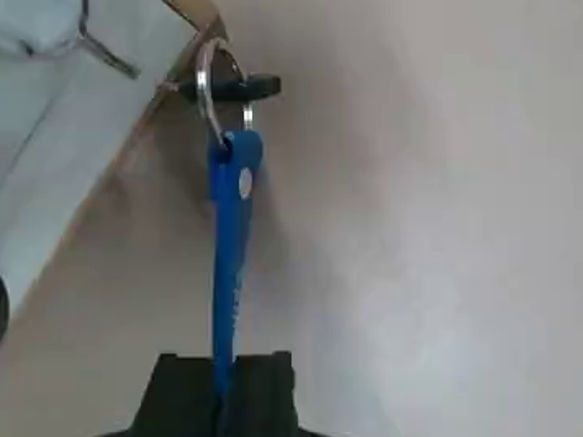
How far does point 102,239 lie from the point of view of this shot? Tell me briefly.
Answer: The scene depth at point 102,239 is 29.9 centimeters.
The spot at 63,36 is how far from point 406,228? Use a full sentence.
Answer: The spot at 63,36 lies at a distance from point 406,228 of about 19.0 centimeters.
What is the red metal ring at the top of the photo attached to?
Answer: The metal ring is silver rather than red, and it is attached to the end of a strap.
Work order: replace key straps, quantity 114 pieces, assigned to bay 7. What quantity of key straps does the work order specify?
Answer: The work order specifies 114 pieces.
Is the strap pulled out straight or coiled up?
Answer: The strap is pulled out roughly straight.
Which one is closer to the lens, point 92,5 or point 408,220, in this image? Use a full sentence.
Answer: Between point 92,5 and point 408,220, the one that comes first in depth is point 92,5.
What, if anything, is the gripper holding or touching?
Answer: A blue strap
i need the depth for the spot at 63,36
Use a full sentence.
Answer: The distance from the camera to the spot at 63,36 is 14.1 centimeters.
